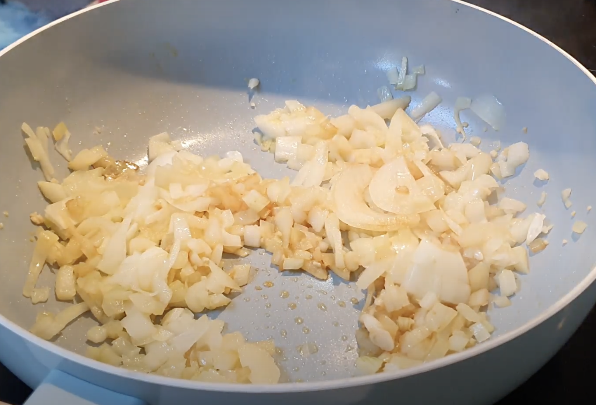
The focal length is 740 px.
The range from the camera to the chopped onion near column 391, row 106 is 358 mm.
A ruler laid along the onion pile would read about 214 mm.
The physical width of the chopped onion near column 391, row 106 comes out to 8 mm.
